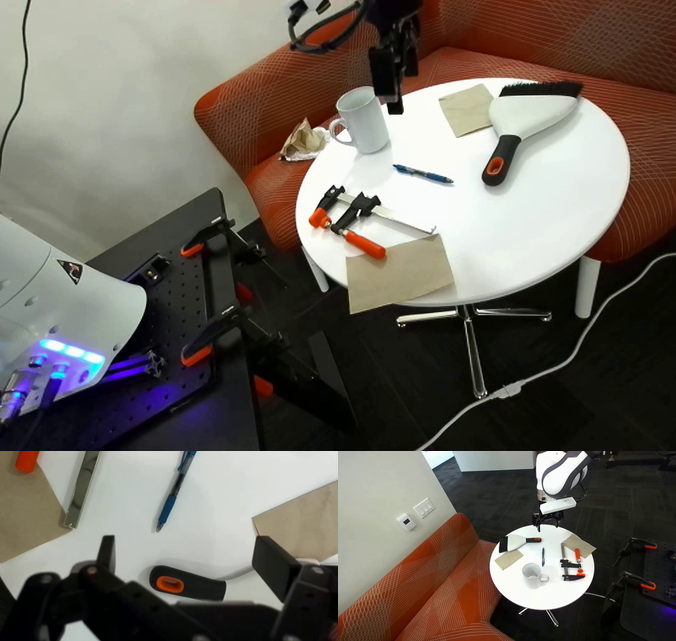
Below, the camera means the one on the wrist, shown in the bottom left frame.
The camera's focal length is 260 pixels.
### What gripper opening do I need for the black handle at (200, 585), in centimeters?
About 3.3 centimeters.

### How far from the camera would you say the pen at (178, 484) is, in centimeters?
Looks like 32.8 centimeters.

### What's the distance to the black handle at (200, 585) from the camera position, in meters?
0.343 meters from the camera.

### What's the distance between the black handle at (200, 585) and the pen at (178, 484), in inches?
I get 5.4 inches.

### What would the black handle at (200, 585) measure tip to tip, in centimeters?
I'd put the black handle at (200, 585) at 10.3 centimeters.

